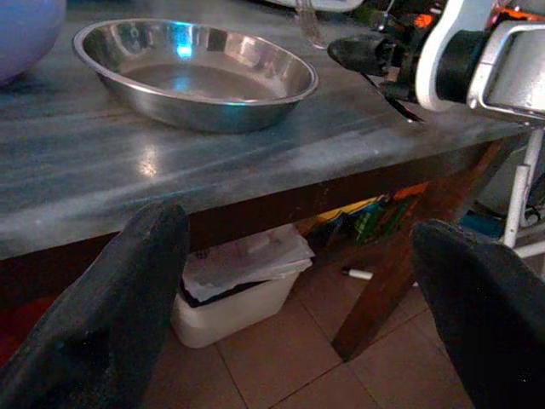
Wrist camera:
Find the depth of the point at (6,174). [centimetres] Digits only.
15.1
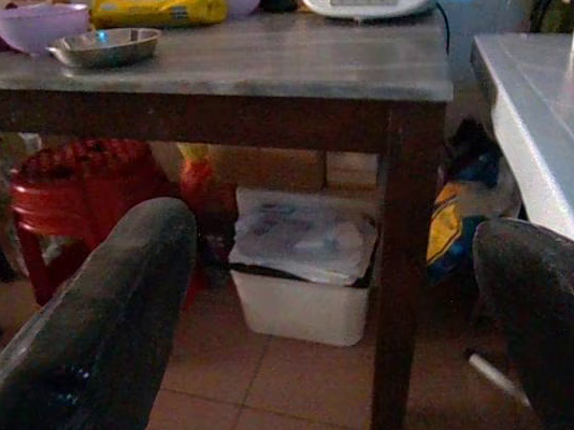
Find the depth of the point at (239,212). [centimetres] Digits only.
118.1
